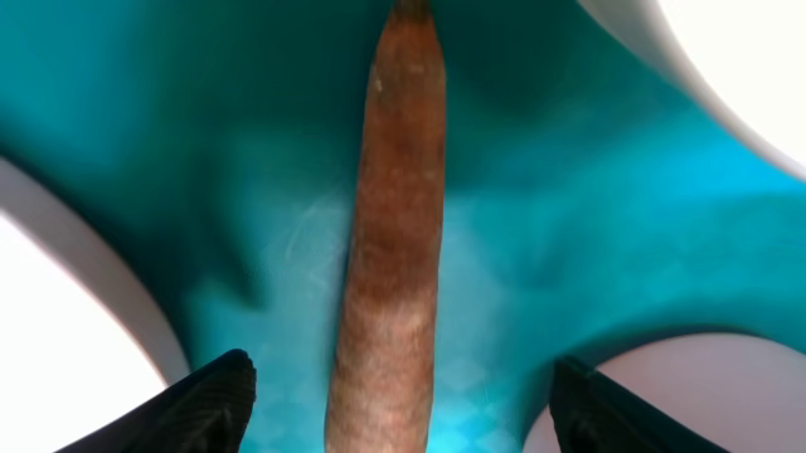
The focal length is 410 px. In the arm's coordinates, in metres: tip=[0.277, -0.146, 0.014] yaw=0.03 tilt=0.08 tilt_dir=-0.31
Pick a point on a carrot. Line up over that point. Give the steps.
Carrot: pixel (382, 381)
Spot straight below the gripper: (400, 372)
Error right in the image ≈ -0.004 m
Error up in the image ≈ 0.002 m
Image right, in the arm's axes = (cos(yaw), sin(yaw)) = (cos(0.03), sin(0.03)) = (1.000, 0.030)
Image up, in the arm's axes = (-sin(yaw), cos(yaw)) = (-0.030, 1.000)
Move = error right · image right + error up · image up = -0.004 · (1.000, 0.030) + 0.002 · (-0.030, 1.000) = (-0.004, 0.002) m
Target = tip + move = (0.277, -0.146) + (-0.004, 0.002) = (0.273, -0.144) m
Distance to move = √((-0.004)² + 0.002²) = 0.004 m
Lined up before moving (within 0.02 m)? 0.004 < 0.02, so yes
